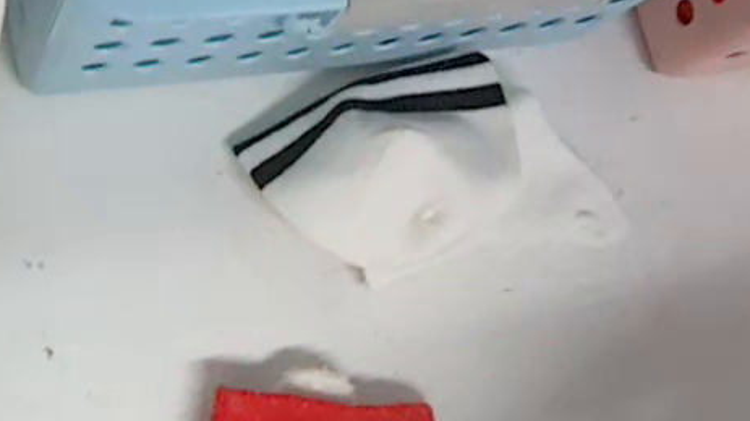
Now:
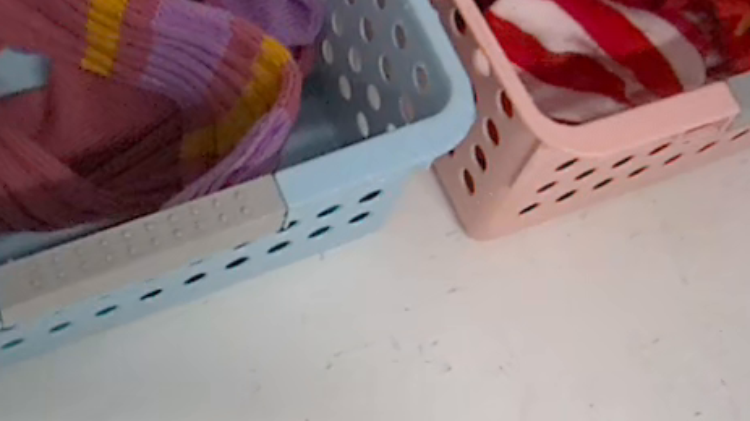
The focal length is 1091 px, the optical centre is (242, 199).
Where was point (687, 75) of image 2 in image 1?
out of view
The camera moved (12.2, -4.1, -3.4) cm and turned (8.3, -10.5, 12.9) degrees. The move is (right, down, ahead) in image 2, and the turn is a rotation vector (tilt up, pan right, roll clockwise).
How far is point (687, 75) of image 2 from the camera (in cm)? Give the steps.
Match in image 1: out of view, so can't triangulate
Depth ≈ 38.9 cm
